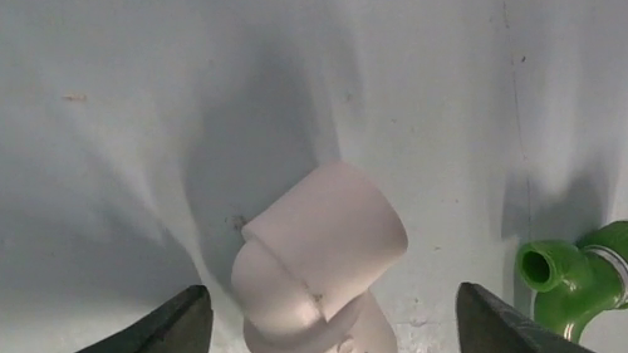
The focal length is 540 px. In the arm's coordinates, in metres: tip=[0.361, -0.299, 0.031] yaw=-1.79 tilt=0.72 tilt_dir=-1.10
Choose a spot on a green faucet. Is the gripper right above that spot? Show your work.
Green faucet: pixel (593, 276)
Going straight down, the gripper lands at: (331, 292)
Gap right in the image: about 0.132 m
Gap up in the image: about -0.037 m (measured in the arm's xy plane; from this camera angle, the point appears above the landing spot)
Image right, in the arm's axes = (cos(yaw), sin(yaw)) = (cos(-1.79), sin(-1.79)) = (-0.217, -0.976)
Image up, in the arm's axes = (-sin(yaw), cos(yaw)) = (0.976, -0.217)
Move = gap right * image right + gap up * image up = 0.132 * (-0.217, -0.976) + (-0.037) * (0.976, -0.217) = (-0.065, -0.121) m
New position = tip + move = (0.361, -0.299) + (-0.065, -0.121) = (0.296, -0.420) m
Length of the move = sqrt((-0.065)^2 + (-0.121)^2) = 0.137 m
Lined up (within 0.02 m)? 0.137 >= 0.02, so no
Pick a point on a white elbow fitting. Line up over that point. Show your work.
White elbow fitting: pixel (327, 236)
Going straight down, the gripper lands at: (331, 292)
Gap right in the image: about -0.003 m
Gap up in the image: about 0.020 m
Image right, in the arm's axes = (cos(yaw), sin(yaw)) = (cos(-1.79), sin(-1.79)) = (-0.217, -0.976)
Image up, in the arm's axes = (-sin(yaw), cos(yaw)) = (0.976, -0.217)
Move = gap right * image right + gap up * image up = -0.003 * (-0.217, -0.976) + 0.020 * (0.976, -0.217) = (0.020, -0.001) m
New position = tip + move = (0.361, -0.299) + (0.020, -0.001) = (0.381, -0.300) m
Length of the move = sqrt(0.020^2 + (-0.001)^2) = 0.02002 m
Lined up before moving (within 0.02 m)? 0.02002 >= 0.02, so no
